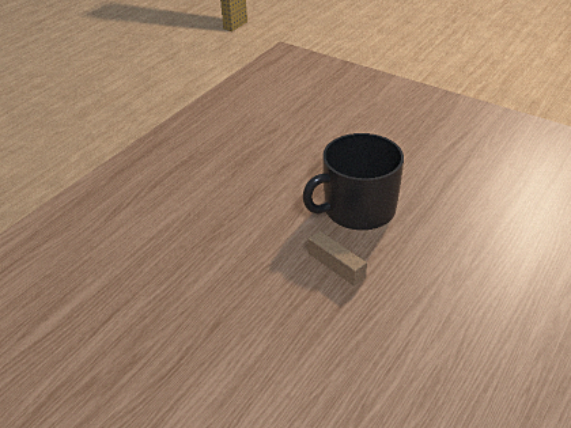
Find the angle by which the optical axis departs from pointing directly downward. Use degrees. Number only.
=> 50
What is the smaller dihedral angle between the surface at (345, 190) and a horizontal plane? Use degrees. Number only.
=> 89
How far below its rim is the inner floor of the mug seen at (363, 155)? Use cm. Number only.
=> 6.6
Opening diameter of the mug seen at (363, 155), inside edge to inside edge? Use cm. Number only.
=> 7.8
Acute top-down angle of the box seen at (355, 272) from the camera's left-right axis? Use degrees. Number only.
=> 48
